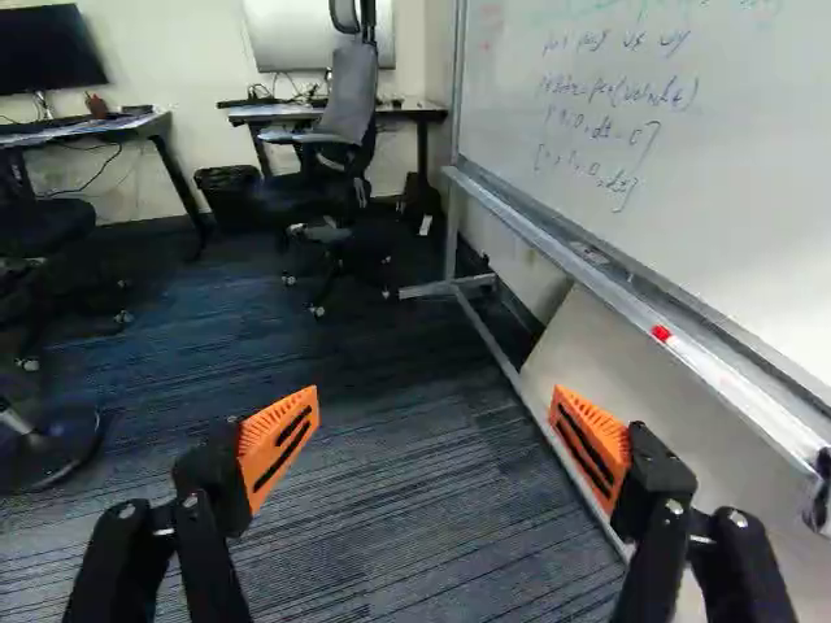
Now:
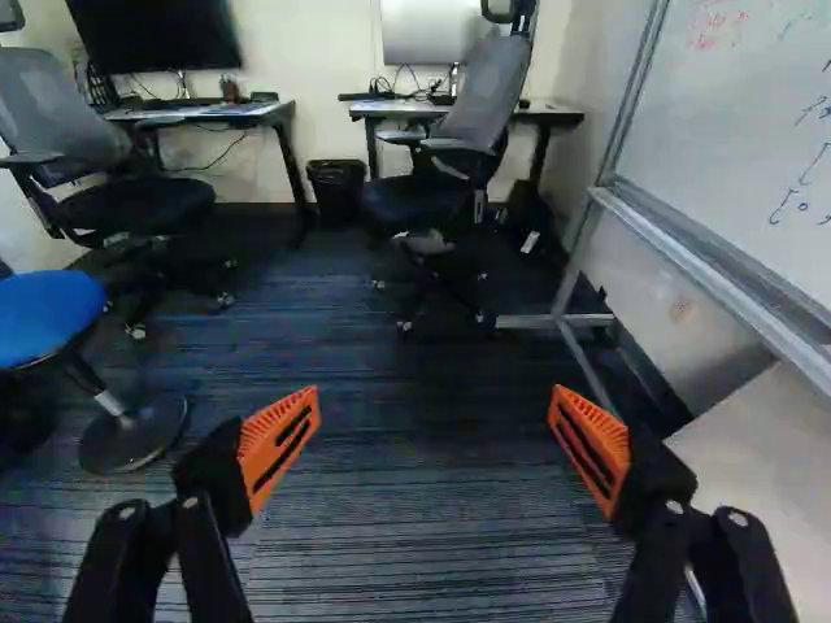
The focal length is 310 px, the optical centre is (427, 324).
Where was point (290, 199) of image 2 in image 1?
[180, 211]
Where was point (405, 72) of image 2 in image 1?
[283, 78]
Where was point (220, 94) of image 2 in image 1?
[86, 111]
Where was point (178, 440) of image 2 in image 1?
[96, 451]
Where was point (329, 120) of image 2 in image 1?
[210, 128]
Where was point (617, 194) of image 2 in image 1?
[461, 168]
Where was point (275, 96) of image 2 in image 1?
[150, 109]
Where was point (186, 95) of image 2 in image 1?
[48, 116]
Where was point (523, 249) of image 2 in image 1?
[421, 233]
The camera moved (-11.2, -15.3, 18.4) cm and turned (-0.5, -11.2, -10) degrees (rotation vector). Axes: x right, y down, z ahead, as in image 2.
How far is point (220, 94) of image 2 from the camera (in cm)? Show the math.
Match in image 1: (86, 111)
Lens distortion: too large to triangulate
Depth ≈ 192.3 cm
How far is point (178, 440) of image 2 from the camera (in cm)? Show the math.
Match in image 1: (96, 451)
Lens distortion: too large to triangulate
Depth ≈ 103.3 cm
